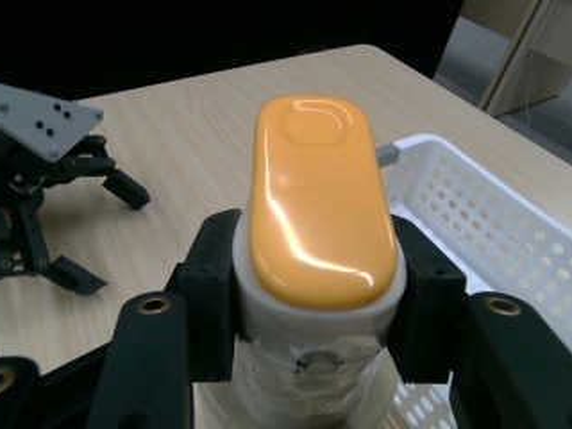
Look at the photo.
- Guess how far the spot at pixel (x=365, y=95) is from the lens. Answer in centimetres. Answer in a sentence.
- From the lens, the spot at pixel (x=365, y=95) is about 54.4 cm away.
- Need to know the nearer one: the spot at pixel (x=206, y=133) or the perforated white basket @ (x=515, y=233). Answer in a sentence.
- Of the spot at pixel (x=206, y=133) and the perforated white basket @ (x=515, y=233), the lower depth value goes to the perforated white basket @ (x=515, y=233).
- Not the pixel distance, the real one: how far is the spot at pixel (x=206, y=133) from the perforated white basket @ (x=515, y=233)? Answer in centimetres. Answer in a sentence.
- The spot at pixel (x=206, y=133) and the perforated white basket @ (x=515, y=233) are 32.6 cm apart.
